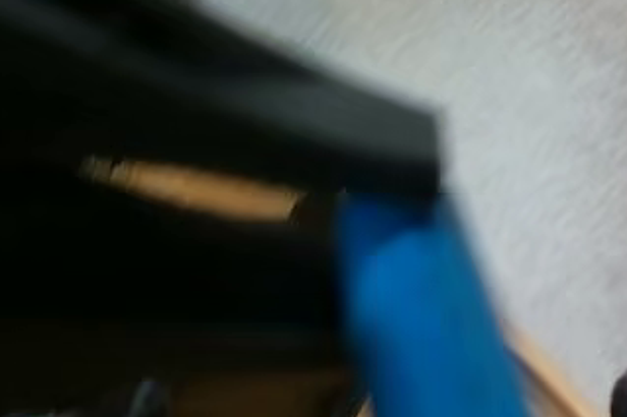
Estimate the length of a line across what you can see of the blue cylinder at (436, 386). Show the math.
Physical size ≈ 1.6 cm
Endpoints: (371, 402), (515, 369)
Size in the image = √((515 - 371)² + (402 - 369)²) = 148 px
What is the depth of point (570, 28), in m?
0.388
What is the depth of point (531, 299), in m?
0.397
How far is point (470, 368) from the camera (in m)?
0.122
